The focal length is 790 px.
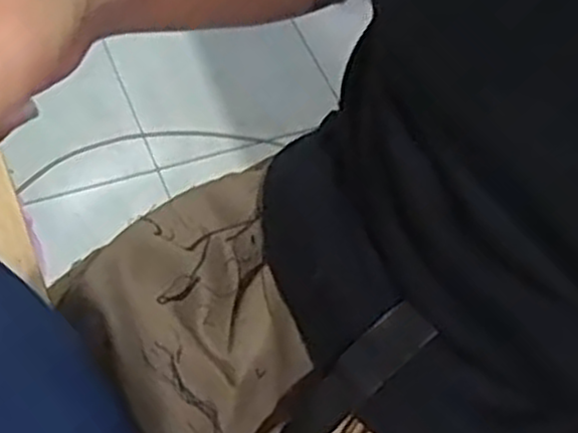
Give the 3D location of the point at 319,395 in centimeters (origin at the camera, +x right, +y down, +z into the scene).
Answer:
(1.4, 9.2, 41.6)

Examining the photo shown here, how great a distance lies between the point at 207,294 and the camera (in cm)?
47.4

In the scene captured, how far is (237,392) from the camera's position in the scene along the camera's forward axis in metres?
0.483

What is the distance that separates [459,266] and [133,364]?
0.660 ft

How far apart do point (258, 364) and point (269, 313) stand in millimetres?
32

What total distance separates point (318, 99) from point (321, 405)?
1.250 m

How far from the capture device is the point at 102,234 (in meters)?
1.458

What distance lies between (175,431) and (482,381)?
0.571 feet

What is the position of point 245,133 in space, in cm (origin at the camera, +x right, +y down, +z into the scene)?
(-8.9, -16.4, 158.5)

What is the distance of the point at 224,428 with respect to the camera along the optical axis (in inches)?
18.57

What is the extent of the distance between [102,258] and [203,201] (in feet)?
0.278

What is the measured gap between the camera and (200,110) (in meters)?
1.531

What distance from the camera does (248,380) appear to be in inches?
18.63

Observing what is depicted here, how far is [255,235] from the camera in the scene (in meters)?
0.483

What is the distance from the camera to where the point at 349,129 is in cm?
45.1

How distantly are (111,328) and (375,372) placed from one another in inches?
6.48

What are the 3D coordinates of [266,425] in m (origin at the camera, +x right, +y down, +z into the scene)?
(-0.013, 0.119, 0.451)

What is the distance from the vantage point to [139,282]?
1.592ft
